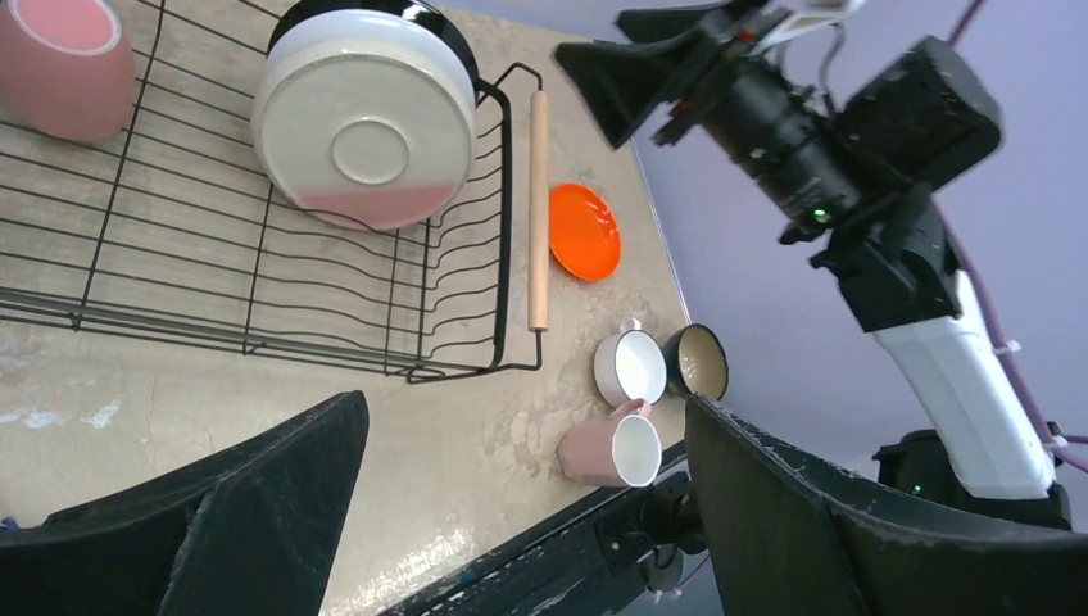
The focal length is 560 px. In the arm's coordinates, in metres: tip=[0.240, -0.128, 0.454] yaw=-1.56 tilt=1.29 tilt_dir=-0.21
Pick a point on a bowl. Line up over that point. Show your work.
Bowl: pixel (66, 50)
Going straight down, the gripper lands at: (229, 485)
Offset right in the image: about -0.172 m
Offset up in the image: about 0.267 m
Image right, in the arm's axes = (cos(yaw), sin(yaw)) = (cos(-1.56), sin(-1.56)) = (0.011, -1.000)
Image up, in the arm's axes = (-sin(yaw), cos(yaw)) = (1.000, 0.011)
Move = offset right * image right + offset up * image up = -0.172 * (0.011, -1.000) + 0.267 * (1.000, 0.011) = (0.265, 0.175) m
New position = tip + move = (0.240, -0.128) + (0.265, 0.175) = (0.505, 0.047) m
Distance to move = sqrt(0.265^2 + 0.175^2) = 0.318 m
Lined up before the move (within 0.02 m)? 0.318 >= 0.02, so no
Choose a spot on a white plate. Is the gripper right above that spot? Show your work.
White plate: pixel (365, 134)
Going straight down, the gripper lands at: (229, 485)
Offset right in the image: about 0.034 m
Offset up in the image: about 0.310 m
Image right, in the arm's axes = (cos(yaw), sin(yaw)) = (cos(-1.56), sin(-1.56)) = (0.011, -1.000)
Image up, in the arm's axes = (-sin(yaw), cos(yaw)) = (1.000, 0.011)
Move = offset right * image right + offset up * image up = 0.034 * (0.011, -1.000) + 0.310 * (1.000, 0.011) = (0.310, -0.031) m
New position = tip + move = (0.240, -0.128) + (0.310, -0.031) = (0.550, -0.159) m
Distance to move = sqrt(0.310^2 + (-0.031)^2) = 0.312 m
Lined up (within 0.02 m)? 0.312 >= 0.02, so no
